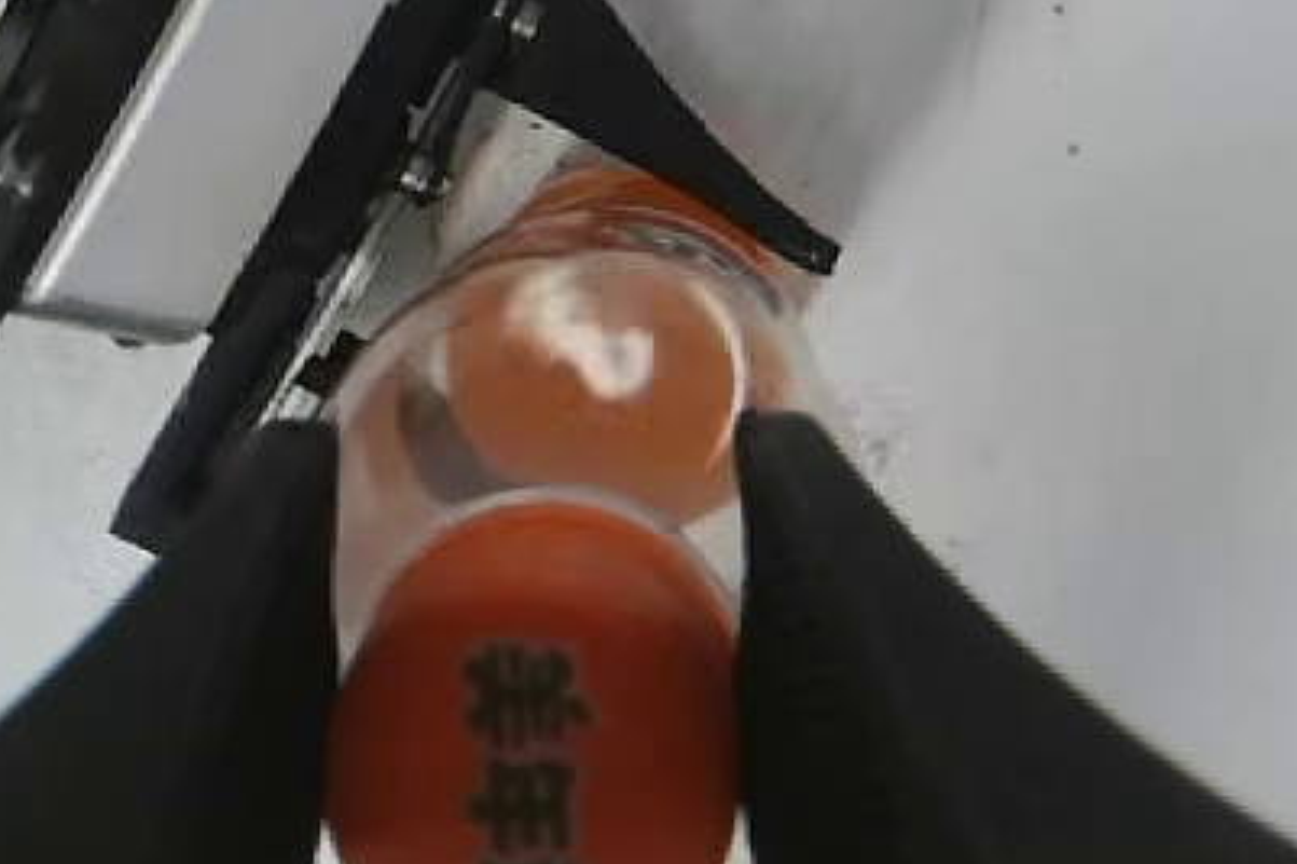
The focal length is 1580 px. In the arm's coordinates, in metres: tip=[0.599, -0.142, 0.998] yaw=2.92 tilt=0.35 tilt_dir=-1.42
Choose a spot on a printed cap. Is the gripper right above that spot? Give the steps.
Printed cap: pixel (535, 778)
Going straight down, the gripper lands at: (542, 547)
Gap right in the picture ≈ 0.001 m
Gap up in the picture ≈ -0.010 m
Picture right, in the arm's axes = (cos(yaw), sin(yaw)) = (cos(2.92), sin(2.92)) = (-0.976, 0.220)
Picture up, in the arm's axes = (-sin(yaw), cos(yaw)) = (-0.220, -0.976)
Move = gap right × picture right + gap up × picture up = 0.001 × (-0.976, 0.220) + (-0.010) × (-0.220, -0.976) = (0.001, 0.010) m
Goal = tip + move = (0.599, -0.142) + (0.001, 0.010) = (0.600, -0.132) m
Distance to move = √(0.001² + 0.010²) = 0.010 m
Lined up (within 0.02 m)? 0.010 < 0.02, so yes
